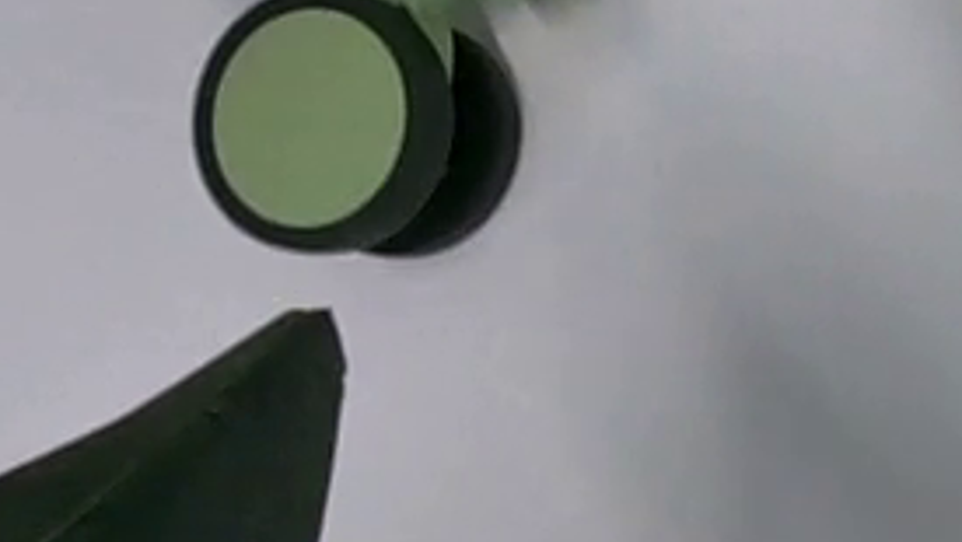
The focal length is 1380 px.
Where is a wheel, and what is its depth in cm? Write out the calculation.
Pixel: (327, 99)
Opposite edges: (197, 118), (453, 118)
Apparent size = 453 − 197 = 256 px
Physical size ≈ 5.4 cm
Distance from the camera = focal length × physical size / apparent size = 1380 × 5.4 / 256 = 29.1 cm
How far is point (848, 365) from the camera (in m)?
0.274
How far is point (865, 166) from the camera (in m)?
0.282
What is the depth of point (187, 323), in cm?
33.8
